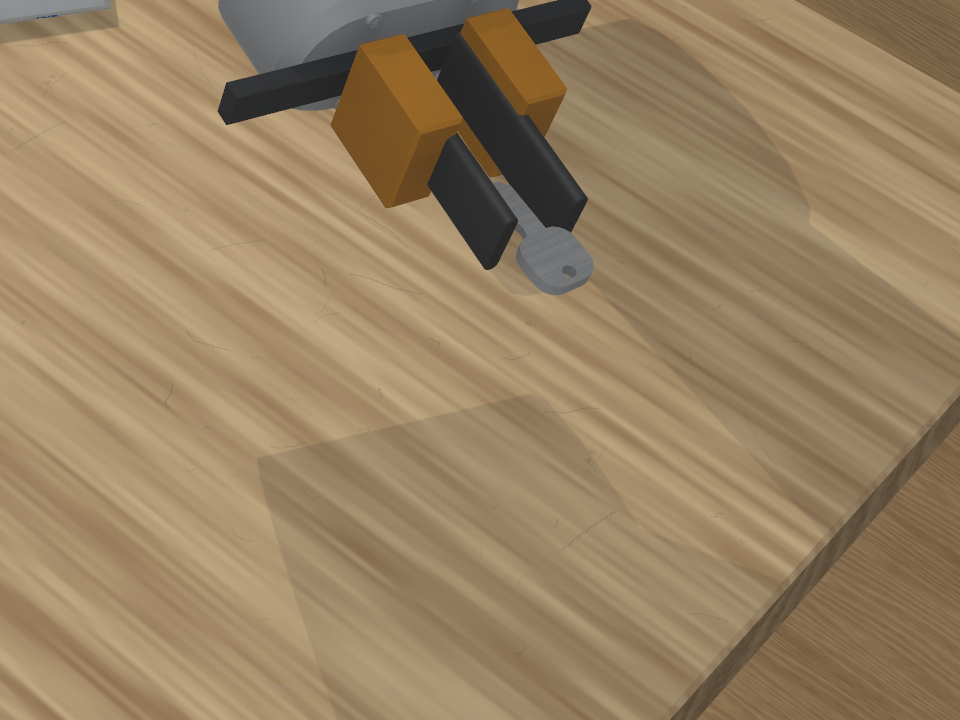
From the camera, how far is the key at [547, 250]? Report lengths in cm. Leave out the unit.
58.5
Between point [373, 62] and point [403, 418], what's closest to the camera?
point [373, 62]
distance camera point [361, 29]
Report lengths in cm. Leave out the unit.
59.6
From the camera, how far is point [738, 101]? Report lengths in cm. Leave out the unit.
83.9
